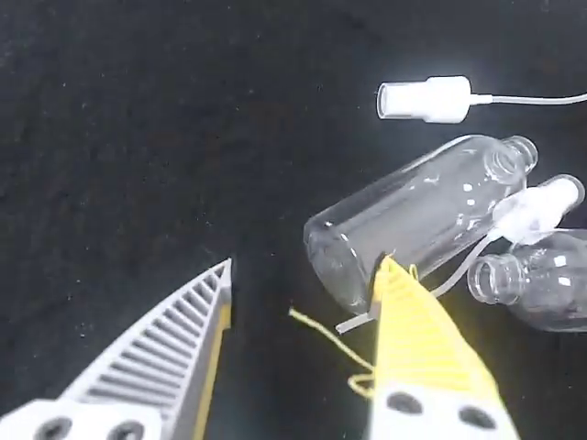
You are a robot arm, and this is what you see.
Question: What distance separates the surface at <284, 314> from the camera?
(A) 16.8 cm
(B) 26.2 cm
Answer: (A)

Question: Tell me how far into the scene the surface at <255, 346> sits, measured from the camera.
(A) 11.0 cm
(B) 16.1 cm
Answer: (B)

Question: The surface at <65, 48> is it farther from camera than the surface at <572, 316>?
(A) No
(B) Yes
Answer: (B)

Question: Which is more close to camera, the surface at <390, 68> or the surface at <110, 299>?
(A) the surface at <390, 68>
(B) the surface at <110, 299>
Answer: (B)

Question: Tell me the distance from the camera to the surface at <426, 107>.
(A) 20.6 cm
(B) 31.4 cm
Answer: (A)

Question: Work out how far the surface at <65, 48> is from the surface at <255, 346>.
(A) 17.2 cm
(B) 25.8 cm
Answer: (A)

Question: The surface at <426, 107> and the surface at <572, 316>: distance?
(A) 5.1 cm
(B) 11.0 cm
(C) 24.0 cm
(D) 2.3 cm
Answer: (B)

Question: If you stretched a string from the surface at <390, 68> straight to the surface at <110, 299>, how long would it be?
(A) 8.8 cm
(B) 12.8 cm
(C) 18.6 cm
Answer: (C)

